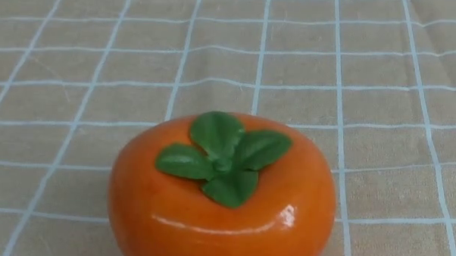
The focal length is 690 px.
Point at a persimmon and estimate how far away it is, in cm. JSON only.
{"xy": [223, 190], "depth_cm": 25.4}
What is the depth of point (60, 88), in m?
0.406
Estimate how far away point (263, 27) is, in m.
0.465
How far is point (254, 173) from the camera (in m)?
0.259
